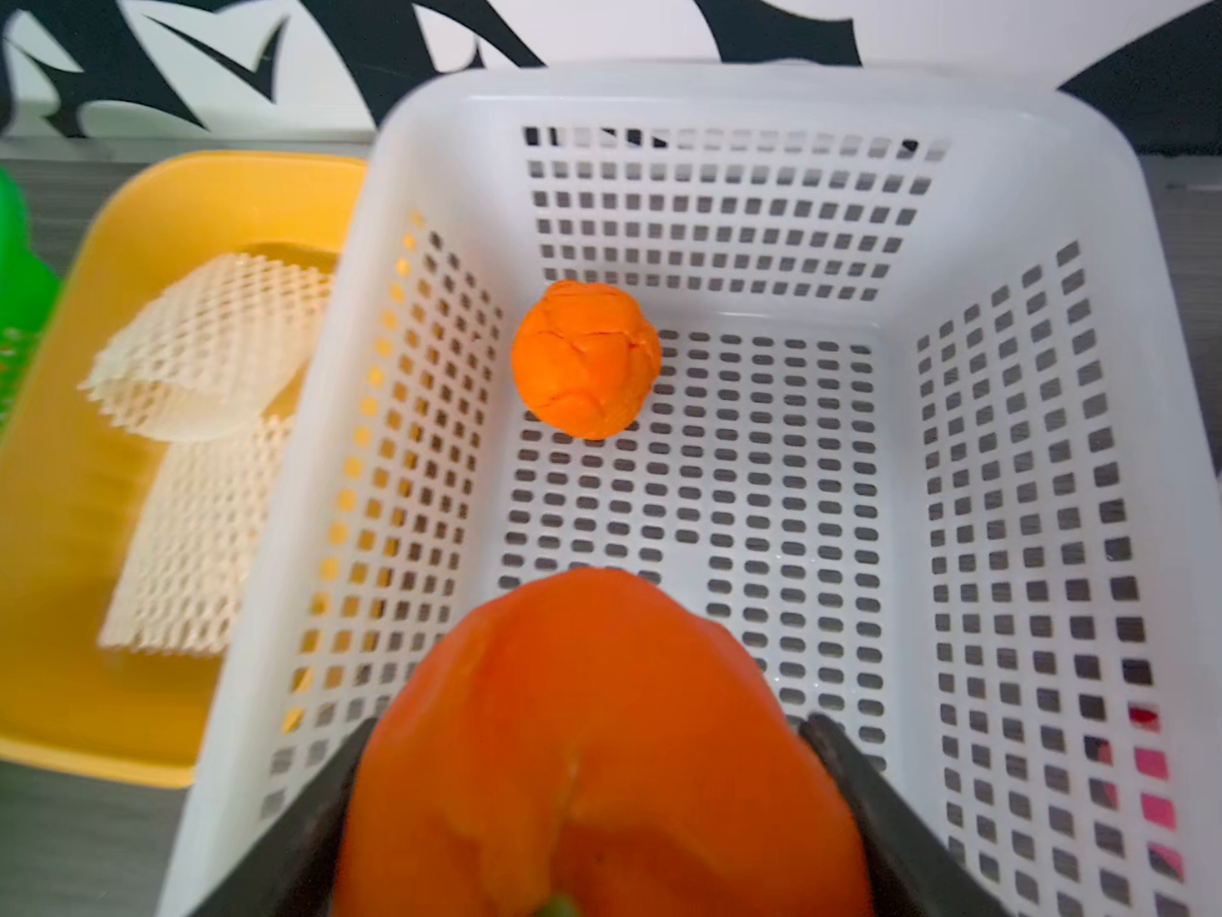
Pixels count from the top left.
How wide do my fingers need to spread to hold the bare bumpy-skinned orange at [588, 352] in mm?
60 mm
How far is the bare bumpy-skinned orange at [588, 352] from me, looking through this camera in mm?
223 mm
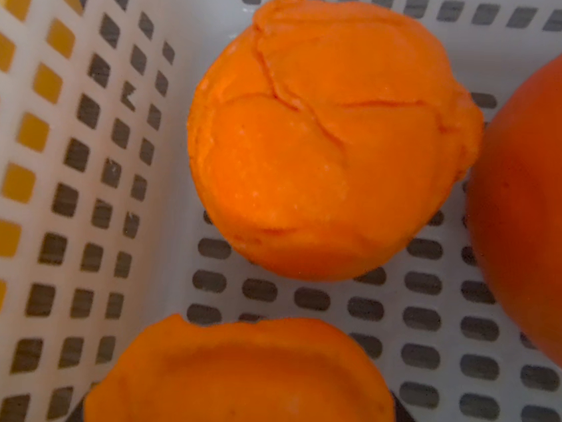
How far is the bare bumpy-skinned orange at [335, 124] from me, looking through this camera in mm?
86 mm
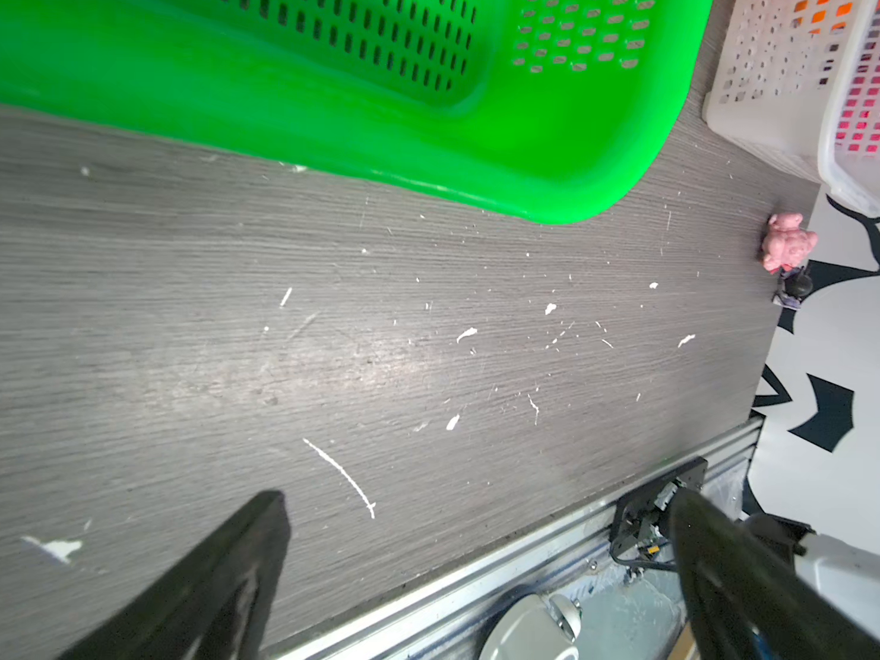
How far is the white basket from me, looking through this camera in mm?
256 mm
